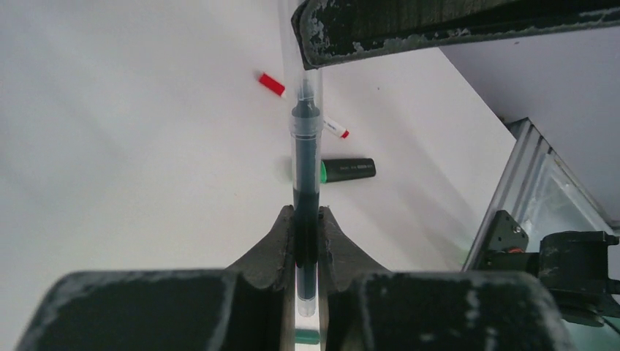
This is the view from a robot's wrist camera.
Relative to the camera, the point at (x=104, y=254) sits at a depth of 25.6cm.
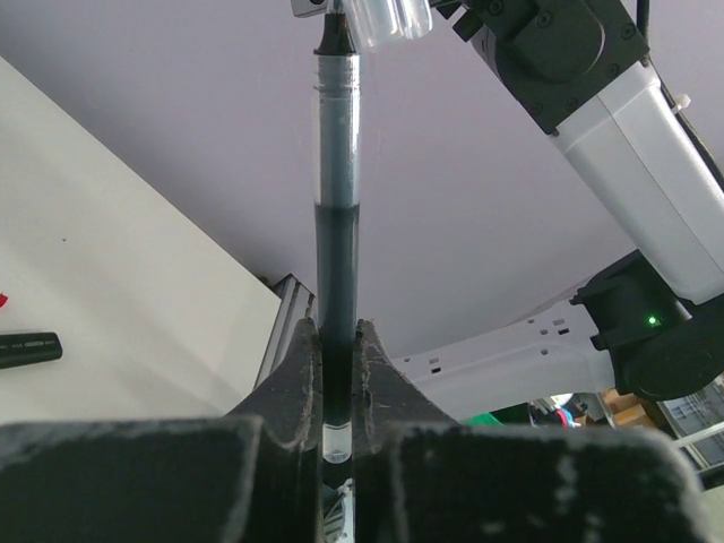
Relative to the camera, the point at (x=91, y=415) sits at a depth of 38.1cm.
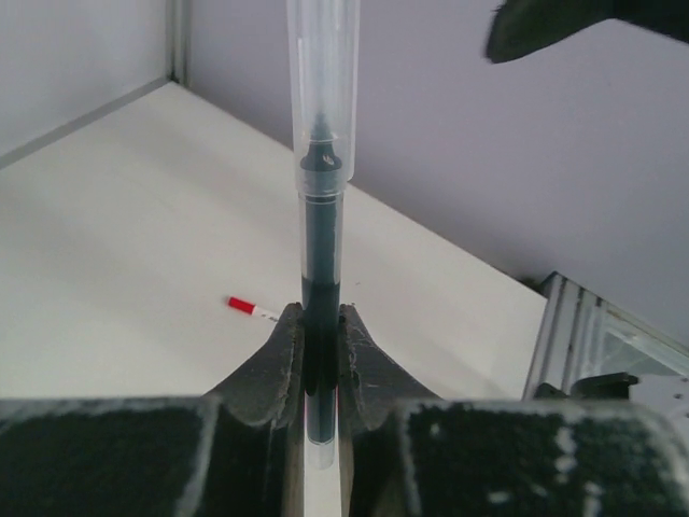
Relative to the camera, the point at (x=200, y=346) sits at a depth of 49.6cm.
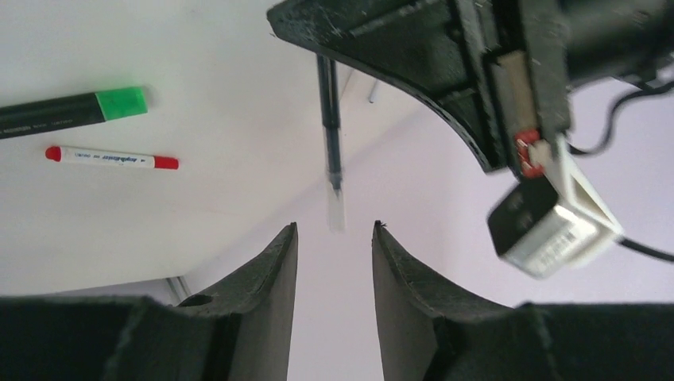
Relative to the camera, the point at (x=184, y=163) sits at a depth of 40.5cm.
